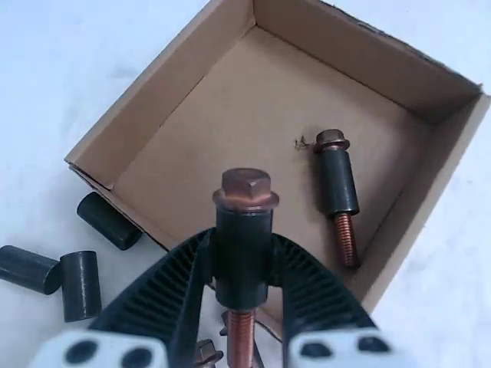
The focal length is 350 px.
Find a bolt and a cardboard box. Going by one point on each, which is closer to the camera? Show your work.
Bolt: pixel (336, 165), depth ≈ 19.5 cm
Cardboard box: pixel (259, 74), depth ≈ 23.2 cm
Depths: 19.5 < 23.2
Closer to the camera: bolt
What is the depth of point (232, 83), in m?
0.231
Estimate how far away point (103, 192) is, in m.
0.181
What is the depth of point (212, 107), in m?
0.226
